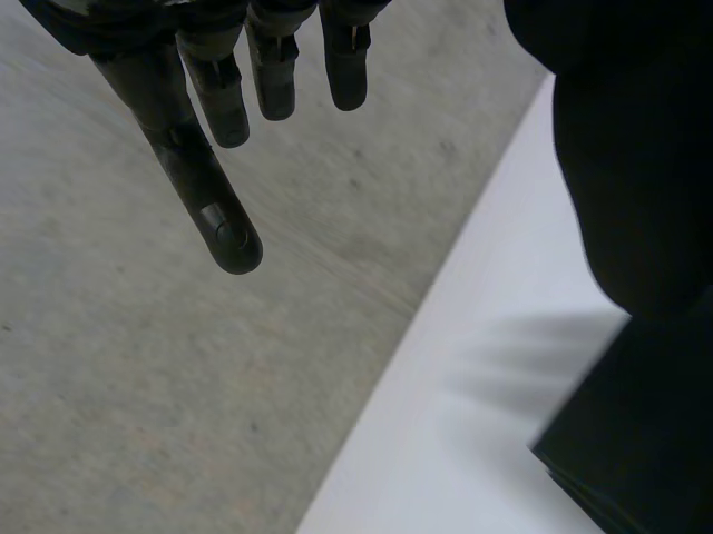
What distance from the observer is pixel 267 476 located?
485 mm

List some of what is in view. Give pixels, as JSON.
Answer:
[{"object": "garment", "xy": [635, 456]}]

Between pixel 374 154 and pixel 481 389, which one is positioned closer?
pixel 481 389

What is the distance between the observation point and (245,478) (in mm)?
480

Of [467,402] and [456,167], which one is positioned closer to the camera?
[467,402]

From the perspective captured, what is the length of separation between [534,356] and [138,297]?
16.29 inches

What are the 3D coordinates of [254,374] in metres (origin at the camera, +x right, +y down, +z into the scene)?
(-0.117, 0.118, 0.496)

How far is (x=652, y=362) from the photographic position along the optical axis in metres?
0.177

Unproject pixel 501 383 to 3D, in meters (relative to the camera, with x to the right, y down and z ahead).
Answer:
(0.090, 0.070, 0.271)

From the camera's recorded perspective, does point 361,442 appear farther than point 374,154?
No

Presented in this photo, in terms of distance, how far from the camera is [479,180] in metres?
0.587

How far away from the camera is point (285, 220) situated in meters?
0.527

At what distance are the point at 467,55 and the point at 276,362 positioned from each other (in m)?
0.489

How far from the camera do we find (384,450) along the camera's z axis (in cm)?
38.3

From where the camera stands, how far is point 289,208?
0.529 metres

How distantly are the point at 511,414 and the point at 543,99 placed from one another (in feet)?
1.581

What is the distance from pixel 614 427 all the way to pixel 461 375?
0.155 meters

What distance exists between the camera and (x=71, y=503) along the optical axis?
443 millimetres
